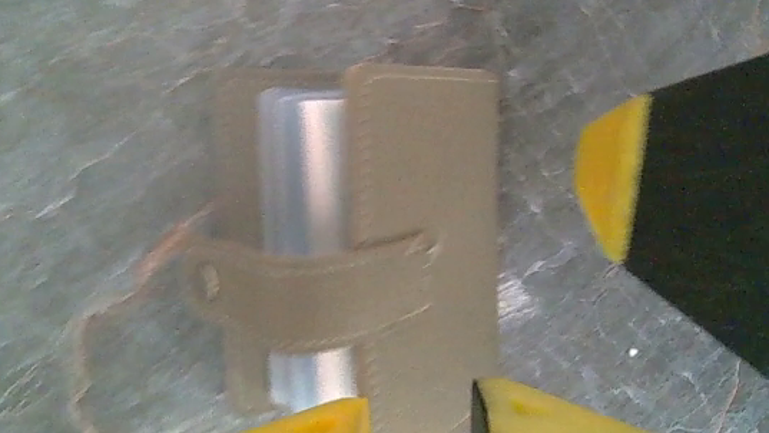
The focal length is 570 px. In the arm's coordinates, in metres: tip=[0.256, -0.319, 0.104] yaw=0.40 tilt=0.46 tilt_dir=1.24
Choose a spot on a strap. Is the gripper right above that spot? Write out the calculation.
Strap: pixel (312, 291)
Spot straight below the gripper: (368, 332)
Error right in the image ~ -0.012 m
Error up in the image ~ 0.012 m
Image right, in the arm's axes = (cos(yaw), sin(yaw)) = (cos(0.40), sin(0.40)) = (0.921, 0.389)
Image up, in the arm's axes = (-sin(yaw), cos(yaw)) = (-0.389, 0.921)
Move = error right * image right + error up * image up = -0.012 * (0.921, 0.389) + 0.012 * (-0.389, 0.921) = (-0.016, 0.006) m
Goal = tip + move = (0.256, -0.319) + (-0.016, 0.006) = (0.240, -0.313) m
Length of the move = sqrt((-0.016)**2 + 0.006**2) = 0.017 m
Lined up (within 0.02 m)? 0.017 < 0.02, so yes
